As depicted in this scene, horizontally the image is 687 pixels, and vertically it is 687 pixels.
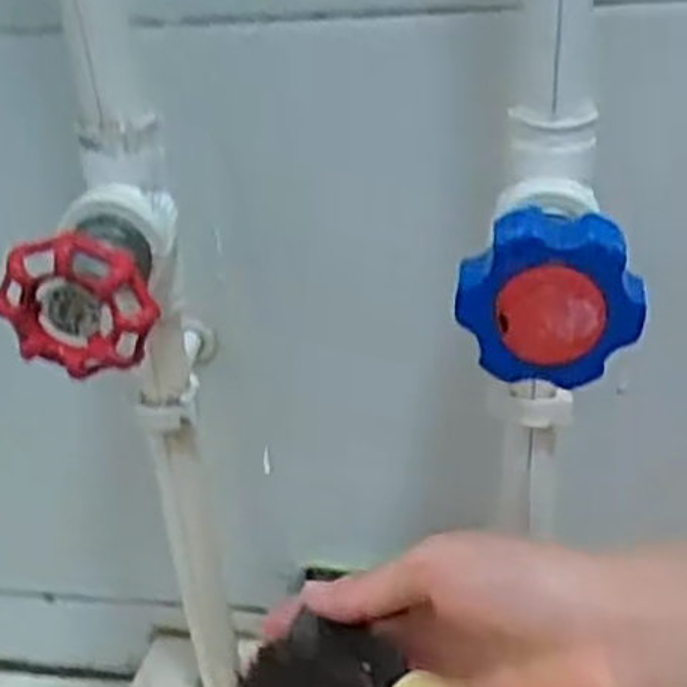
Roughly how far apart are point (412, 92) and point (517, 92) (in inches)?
1.59

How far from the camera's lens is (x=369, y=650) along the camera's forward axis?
1.242 feet

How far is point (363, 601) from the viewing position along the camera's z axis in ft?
1.23

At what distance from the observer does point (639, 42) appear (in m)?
0.38

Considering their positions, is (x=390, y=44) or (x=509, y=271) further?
(x=390, y=44)

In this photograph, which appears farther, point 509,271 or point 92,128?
point 92,128

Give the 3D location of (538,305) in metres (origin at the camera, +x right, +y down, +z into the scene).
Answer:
(0.055, -0.011, 0.305)

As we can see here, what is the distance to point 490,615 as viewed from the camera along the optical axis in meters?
0.34

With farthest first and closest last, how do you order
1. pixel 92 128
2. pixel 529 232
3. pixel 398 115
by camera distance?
pixel 398 115
pixel 92 128
pixel 529 232

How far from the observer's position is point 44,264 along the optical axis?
1.089 ft

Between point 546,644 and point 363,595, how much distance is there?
0.07 m

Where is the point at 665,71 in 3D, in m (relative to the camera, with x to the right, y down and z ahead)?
(0.115, -0.097, 0.388)

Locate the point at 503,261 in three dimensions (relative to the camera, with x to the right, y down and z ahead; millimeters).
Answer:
(44, -23, 300)

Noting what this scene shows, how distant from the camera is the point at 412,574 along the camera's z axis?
0.36 m

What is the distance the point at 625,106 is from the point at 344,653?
8.94 inches

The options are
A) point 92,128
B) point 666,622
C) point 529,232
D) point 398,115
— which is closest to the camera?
point 529,232

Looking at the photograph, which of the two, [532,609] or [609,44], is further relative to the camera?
[609,44]

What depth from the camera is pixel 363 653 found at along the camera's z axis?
377 millimetres

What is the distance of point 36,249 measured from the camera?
0.33 meters

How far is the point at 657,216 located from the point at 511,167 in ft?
0.42

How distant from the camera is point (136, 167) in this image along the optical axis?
37.5 centimetres

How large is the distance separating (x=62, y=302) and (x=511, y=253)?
0.14 meters

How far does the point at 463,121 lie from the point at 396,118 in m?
0.03
